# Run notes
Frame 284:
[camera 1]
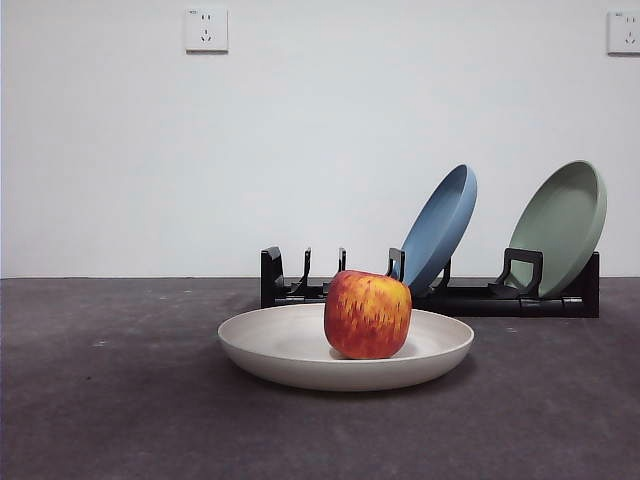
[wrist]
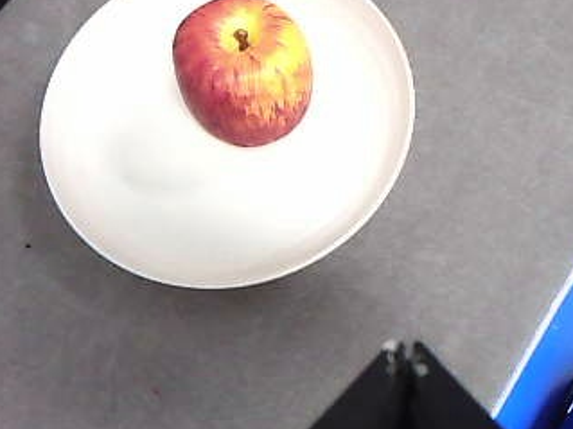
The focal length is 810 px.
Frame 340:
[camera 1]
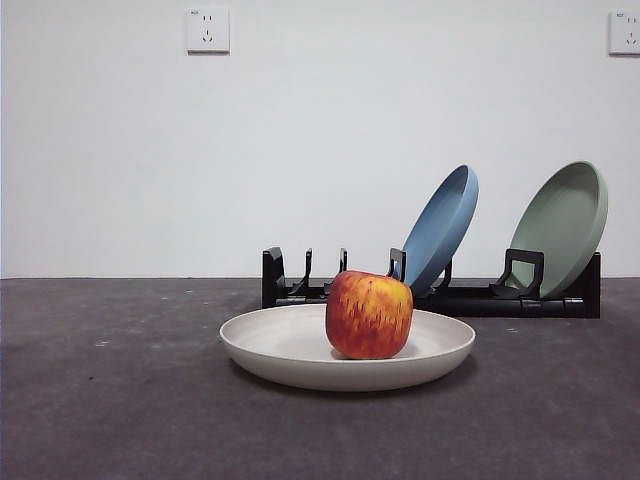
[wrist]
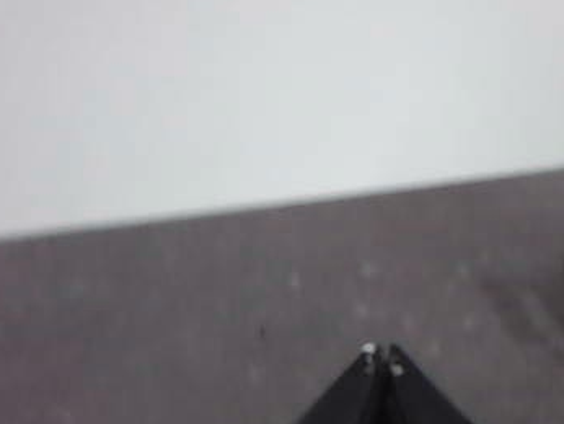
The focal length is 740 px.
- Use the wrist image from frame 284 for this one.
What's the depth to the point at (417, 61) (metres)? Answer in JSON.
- {"answer_m": 0.47}
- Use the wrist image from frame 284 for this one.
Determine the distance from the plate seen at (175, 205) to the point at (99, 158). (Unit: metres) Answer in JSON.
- {"answer_m": 0.05}
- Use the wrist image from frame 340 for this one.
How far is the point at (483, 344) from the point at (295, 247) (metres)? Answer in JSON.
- {"answer_m": 0.24}
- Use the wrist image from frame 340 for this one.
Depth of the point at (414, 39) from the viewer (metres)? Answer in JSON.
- {"answer_m": 0.76}
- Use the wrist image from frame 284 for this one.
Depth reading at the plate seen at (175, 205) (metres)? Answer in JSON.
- {"answer_m": 0.45}
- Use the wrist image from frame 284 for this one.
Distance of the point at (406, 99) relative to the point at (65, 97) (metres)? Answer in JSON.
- {"answer_m": 0.19}
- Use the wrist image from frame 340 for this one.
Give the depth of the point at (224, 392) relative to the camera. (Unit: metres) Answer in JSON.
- {"answer_m": 0.49}
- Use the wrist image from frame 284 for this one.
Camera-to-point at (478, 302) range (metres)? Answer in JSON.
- {"answer_m": 0.41}
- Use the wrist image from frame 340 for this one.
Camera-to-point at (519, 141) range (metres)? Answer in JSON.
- {"answer_m": 0.81}
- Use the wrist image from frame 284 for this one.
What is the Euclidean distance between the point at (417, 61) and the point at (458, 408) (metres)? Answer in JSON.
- {"answer_m": 0.39}
